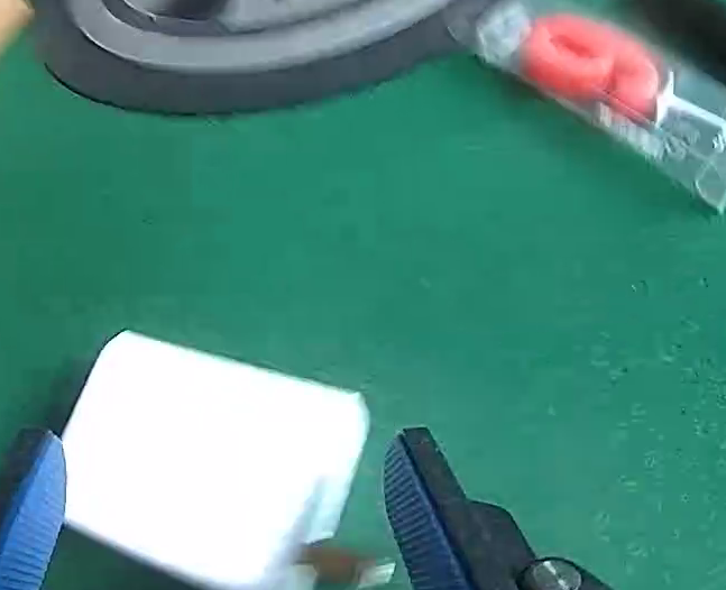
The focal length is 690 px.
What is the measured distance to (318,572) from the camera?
0.141 m

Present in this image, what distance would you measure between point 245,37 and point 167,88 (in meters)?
0.033

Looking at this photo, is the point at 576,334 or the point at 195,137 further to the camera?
the point at 195,137

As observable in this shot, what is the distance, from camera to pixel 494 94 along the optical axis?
0.201 metres

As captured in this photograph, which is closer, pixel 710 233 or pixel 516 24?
pixel 710 233

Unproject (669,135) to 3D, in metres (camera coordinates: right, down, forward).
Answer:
(0.087, -0.042, 0.175)

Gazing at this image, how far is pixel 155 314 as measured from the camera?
7.22 inches

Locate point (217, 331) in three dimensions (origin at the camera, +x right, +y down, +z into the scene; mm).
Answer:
(-38, 10, 178)

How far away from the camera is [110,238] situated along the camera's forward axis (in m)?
0.197

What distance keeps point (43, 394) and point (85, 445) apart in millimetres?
47

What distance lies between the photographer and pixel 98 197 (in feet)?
0.672

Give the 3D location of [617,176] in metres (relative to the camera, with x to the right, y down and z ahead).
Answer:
(0.072, -0.032, 0.183)

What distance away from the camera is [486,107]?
0.653 ft

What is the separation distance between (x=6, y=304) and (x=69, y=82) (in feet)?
0.307

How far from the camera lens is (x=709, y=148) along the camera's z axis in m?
0.173

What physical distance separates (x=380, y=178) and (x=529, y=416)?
3.07 inches

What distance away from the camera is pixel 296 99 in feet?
0.690

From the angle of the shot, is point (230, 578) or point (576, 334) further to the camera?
point (576, 334)

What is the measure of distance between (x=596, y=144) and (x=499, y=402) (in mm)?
81

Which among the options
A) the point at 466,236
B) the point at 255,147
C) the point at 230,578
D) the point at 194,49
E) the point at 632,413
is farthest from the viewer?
the point at 194,49

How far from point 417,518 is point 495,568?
0.020 metres

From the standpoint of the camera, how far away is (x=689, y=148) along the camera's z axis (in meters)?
0.173

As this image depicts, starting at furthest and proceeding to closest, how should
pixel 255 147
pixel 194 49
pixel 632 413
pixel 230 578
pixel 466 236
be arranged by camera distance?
pixel 194 49, pixel 255 147, pixel 466 236, pixel 632 413, pixel 230 578
